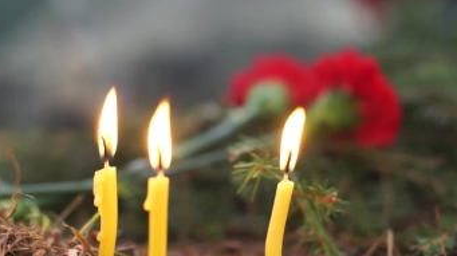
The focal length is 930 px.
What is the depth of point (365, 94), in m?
0.543
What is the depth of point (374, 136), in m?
0.544
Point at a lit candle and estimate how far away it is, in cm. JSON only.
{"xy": [280, 209], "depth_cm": 34.1}
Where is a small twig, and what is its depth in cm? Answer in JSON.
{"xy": [442, 244], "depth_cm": 42.3}
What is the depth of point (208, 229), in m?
0.537
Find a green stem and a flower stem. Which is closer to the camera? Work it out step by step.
Green stem: pixel (205, 137), depth ≈ 58.8 cm
Flower stem: pixel (26, 189), depth ≈ 46.3 cm
Compare the depths: 46.3 < 58.8
Closer: flower stem
